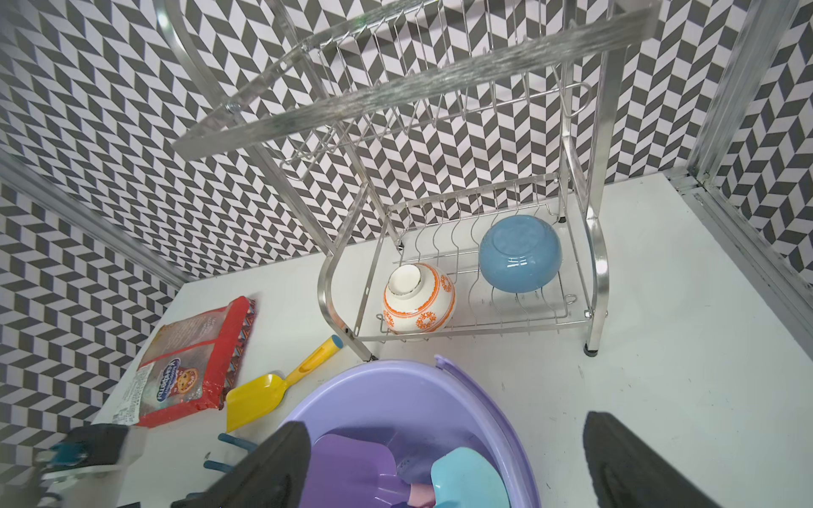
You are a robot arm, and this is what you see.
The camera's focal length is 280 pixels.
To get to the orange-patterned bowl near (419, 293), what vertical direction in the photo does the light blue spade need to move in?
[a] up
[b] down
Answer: a
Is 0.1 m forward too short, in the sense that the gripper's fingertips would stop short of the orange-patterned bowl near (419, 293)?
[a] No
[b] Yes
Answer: b
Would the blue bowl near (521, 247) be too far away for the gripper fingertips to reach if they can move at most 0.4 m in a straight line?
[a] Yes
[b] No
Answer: b
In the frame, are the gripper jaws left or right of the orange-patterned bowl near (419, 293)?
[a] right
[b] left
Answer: a
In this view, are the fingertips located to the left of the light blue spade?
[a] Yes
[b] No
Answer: a
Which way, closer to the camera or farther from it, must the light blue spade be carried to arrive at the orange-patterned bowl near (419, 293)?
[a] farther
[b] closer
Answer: a
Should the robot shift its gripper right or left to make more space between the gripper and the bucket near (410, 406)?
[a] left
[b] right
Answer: b
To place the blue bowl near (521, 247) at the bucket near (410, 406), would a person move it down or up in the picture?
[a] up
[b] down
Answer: b
